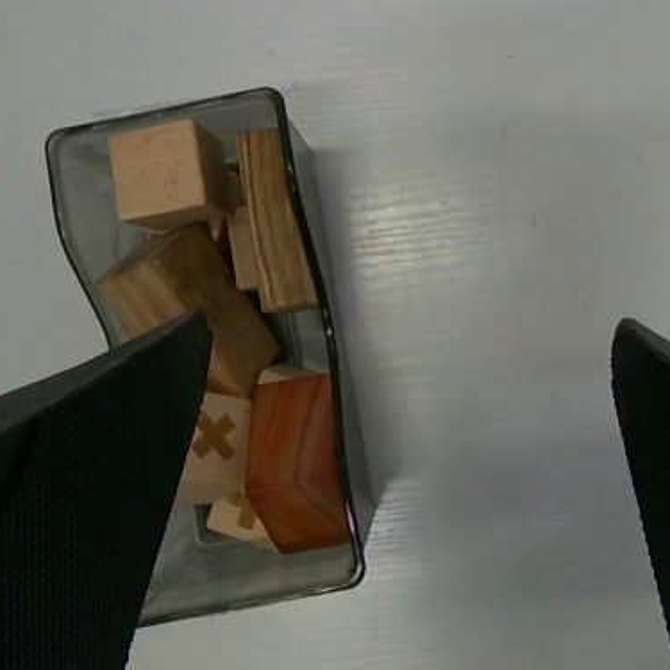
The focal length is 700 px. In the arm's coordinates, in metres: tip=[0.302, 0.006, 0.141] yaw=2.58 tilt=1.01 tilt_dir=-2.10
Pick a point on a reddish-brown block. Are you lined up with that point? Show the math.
Reddish-brown block: at (299, 461)
Spot straight below the gripper: (434, 332)
Offset right in the image ≈ -0.041 m
Offset up in the image ≈ -0.042 m
Image right, in the arm's axes = (cos(yaw), sin(yaw)) = (cos(2.58), sin(2.58)) = (-0.846, 0.533)
Image up, in the arm's axes = (-sin(yaw), cos(yaw)) = (-0.533, -0.846)
Move = offset right × image right + offset up × image up = -0.041 × (-0.846, 0.533) + (-0.042) × (-0.533, -0.846) = (0.057, 0.014) m
New position = tip + move = (0.302, 0.006) + (0.057, 0.014) = (0.359, 0.020) m
Length of the move = √(0.057² + 0.014²) = 0.059 m
Lined up (within 0.02 m)? 0.059 ≥ 0.02, so no
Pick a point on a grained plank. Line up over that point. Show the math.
Grained plank: at (277, 220)
Spot straight below the gripper: (434, 332)
Offset right in the image ≈ -0.048 m
Offset up in the image ≈ 0.035 m
Image right, in the arm's axes = (cos(yaw), sin(yaw)) = (cos(2.58), sin(2.58)) = (-0.846, 0.533)
Image up, in the arm's axes = (-sin(yaw), cos(yaw)) = (-0.533, -0.846)
Move = offset right × image right + offset up × image up = -0.048 × (-0.846, 0.533) + 0.035 × (-0.533, -0.846) = (0.022, -0.055) m
New position = tip + move = (0.302, 0.006) + (0.022, -0.055) = (0.324, -0.049) m
Length of the move = √(0.022² + (-0.055)²) = 0.059 m
Lined up before moving (within 0.02 m)? 0.059 ≥ 0.02, so no
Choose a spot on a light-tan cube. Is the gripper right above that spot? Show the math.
Light-tan cube: at (165, 170)
Spot straight below the gripper: (434, 332)
Offset right in the image ≈ -0.086 m
Offset up in the image ≈ 0.051 m
Image right, in the arm's axes = (cos(yaw), sin(yaw)) = (cos(2.58), sin(2.58)) = (-0.846, 0.533)
Image up, in the arm's axes = (-sin(yaw), cos(yaw)) = (-0.533, -0.846)
Move = offset right × image right + offset up × image up = -0.086 × (-0.846, 0.533) + 0.051 × (-0.533, -0.846) = (0.046, -0.089) m
New position = tip + move = (0.302, 0.006) + (0.046, -0.089) = (0.348, -0.083) m
Length of the move = √(0.046² + (-0.089)²) = 0.100 m
Lined up (within 0.02 m)? 0.100 ≥ 0.02, so no
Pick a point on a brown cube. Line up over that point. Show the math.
Brown cube: at (186, 293)
Spot straight below the gripper: (434, 332)
Offset right in the image ≈ -0.082 m
Offset up in the image ≈ 0.011 m
Image right, in the arm's axes = (cos(yaw), sin(yaw)) = (cos(2.58), sin(2.58)) = (-0.846, 0.533)
Image up, in the arm's axes = (-sin(yaw), cos(yaw)) = (-0.533, -0.846)
Move = offset right × image right + offset up × image up = -0.082 × (-0.846, 0.533) + 0.011 × (-0.533, -0.846) = (0.064, -0.053) m
New position = tip + move = (0.302, 0.006) + (0.064, -0.053) = (0.366, -0.047) m
Length of the move = √(0.064² + (-0.053)²) = 0.083 m
Lined up before moving (within 0.02 m)? 0.083 ≥ 0.02, so no
